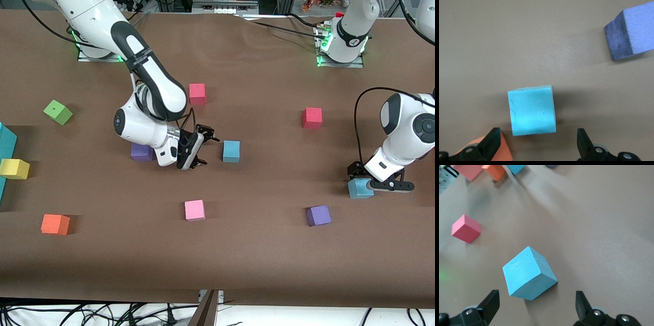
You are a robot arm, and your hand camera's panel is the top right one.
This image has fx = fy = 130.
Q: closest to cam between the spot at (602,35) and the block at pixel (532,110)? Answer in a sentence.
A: The nearer one is the block at pixel (532,110).
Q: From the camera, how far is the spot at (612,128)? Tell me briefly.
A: Somewhere near 0.228 m.
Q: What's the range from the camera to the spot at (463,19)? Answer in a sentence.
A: That's 0.227 m.
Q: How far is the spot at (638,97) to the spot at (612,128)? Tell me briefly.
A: Best guess: 0.071 m.
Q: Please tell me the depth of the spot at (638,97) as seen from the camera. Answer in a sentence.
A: It's roughly 0.224 m from the lens.
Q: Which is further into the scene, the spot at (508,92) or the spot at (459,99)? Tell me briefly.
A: The spot at (459,99), I'd say.
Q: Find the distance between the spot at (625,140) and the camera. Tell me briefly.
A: Approximately 0.228 m.
